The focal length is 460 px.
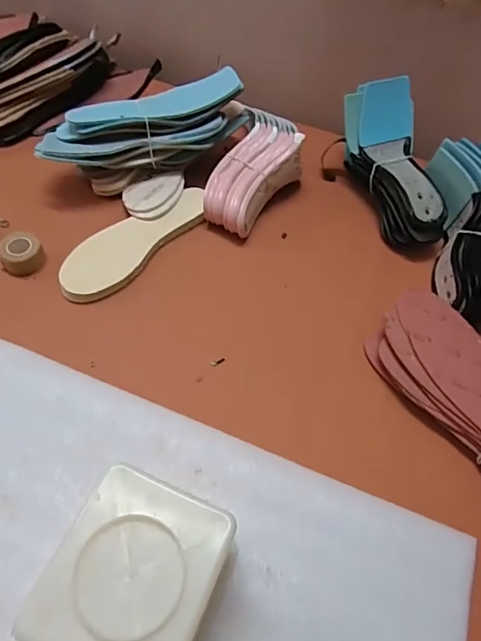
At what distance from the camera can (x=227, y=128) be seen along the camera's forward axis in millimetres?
640

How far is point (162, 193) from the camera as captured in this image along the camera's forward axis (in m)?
0.621

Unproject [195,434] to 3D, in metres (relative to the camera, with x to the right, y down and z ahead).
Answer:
(-0.044, 0.111, 0.448)

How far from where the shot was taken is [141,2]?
2.551ft

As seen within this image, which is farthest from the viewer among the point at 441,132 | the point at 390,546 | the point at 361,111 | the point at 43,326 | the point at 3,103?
the point at 441,132

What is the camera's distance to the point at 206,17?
0.779 meters

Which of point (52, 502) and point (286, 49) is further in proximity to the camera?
point (286, 49)

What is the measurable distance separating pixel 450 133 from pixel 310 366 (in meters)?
0.543

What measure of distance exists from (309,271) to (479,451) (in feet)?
0.904

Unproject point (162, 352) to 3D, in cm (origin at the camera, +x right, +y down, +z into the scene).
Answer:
(-8.7, 3.6, 51.0)

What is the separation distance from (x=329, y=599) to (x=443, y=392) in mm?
228

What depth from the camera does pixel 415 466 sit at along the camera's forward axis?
45.6 centimetres

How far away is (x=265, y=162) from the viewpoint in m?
0.607

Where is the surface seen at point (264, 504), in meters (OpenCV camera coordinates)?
(0.022, 0.166, 0.414)

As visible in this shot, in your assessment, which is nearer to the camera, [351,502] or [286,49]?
[351,502]

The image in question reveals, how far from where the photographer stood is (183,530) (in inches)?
11.64

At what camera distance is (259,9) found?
74.6 centimetres

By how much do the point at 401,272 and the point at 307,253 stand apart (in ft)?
0.414

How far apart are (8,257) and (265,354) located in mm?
325

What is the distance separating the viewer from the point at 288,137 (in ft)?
2.055

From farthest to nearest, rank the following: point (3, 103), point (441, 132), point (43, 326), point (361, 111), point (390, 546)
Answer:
point (441, 132) → point (3, 103) → point (361, 111) → point (43, 326) → point (390, 546)

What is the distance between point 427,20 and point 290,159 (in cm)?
33.7

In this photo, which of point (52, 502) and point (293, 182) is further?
point (293, 182)
